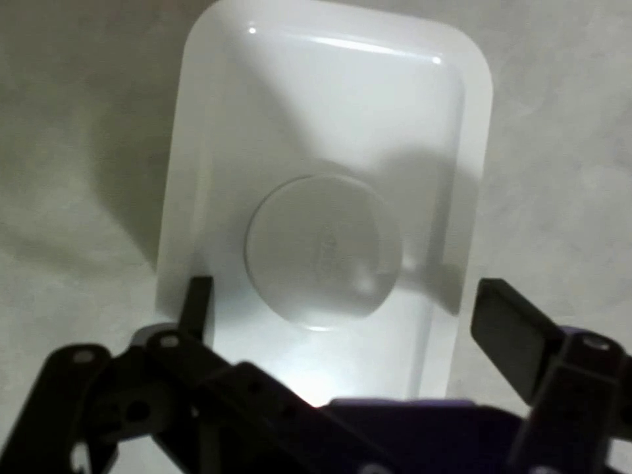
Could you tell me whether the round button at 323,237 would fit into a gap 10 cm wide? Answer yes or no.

Yes.

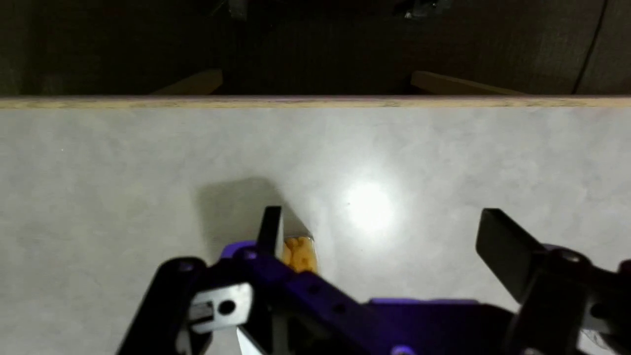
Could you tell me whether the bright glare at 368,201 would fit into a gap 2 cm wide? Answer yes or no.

No.

